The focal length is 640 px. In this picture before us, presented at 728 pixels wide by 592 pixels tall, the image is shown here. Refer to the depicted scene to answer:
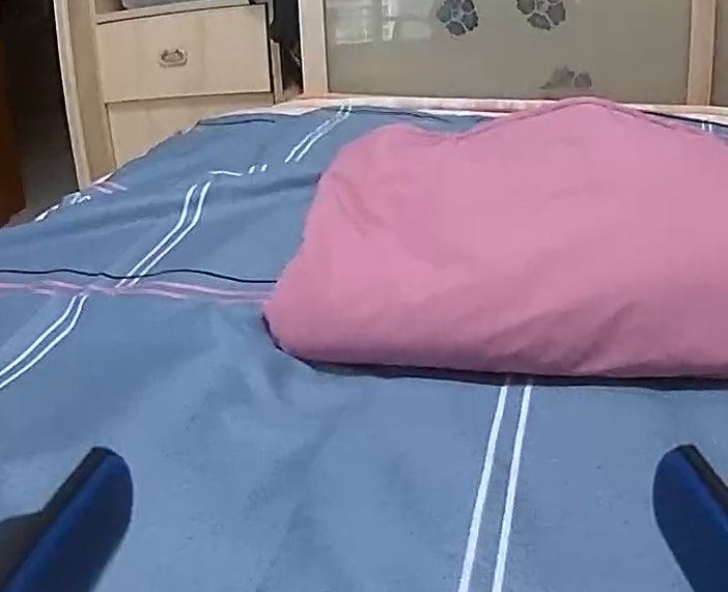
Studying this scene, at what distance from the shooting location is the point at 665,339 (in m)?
0.337

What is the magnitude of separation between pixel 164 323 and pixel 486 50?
3.135 feet

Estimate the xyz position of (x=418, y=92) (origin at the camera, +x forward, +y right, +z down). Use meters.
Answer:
(1.201, 0.105, -0.396)

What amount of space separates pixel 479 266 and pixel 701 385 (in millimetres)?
154

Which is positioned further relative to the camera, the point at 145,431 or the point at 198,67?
the point at 198,67

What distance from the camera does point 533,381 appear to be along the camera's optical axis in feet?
1.167

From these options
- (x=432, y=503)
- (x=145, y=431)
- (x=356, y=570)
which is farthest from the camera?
(x=145, y=431)

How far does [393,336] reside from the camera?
14.12 inches

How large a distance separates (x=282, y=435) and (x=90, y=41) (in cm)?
131.8

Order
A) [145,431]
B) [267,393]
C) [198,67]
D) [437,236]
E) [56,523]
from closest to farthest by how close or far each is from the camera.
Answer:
[56,523] < [145,431] < [267,393] < [437,236] < [198,67]

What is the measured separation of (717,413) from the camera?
31.7cm

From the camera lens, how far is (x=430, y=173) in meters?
0.478

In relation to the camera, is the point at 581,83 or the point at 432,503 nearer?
the point at 432,503

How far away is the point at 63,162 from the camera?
2614 mm

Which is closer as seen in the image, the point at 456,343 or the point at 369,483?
the point at 369,483

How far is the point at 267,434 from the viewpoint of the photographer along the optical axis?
12.32 inches

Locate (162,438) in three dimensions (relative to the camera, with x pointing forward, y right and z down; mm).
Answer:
(304, -101, 71)

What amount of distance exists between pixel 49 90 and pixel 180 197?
9.983 ft

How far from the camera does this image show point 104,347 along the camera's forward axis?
38.1 cm

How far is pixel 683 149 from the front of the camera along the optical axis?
46.4 cm

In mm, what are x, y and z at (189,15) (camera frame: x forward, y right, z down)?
(1250, -382, -601)

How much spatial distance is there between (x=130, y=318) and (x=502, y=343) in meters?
0.243

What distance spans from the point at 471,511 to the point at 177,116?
1288 mm
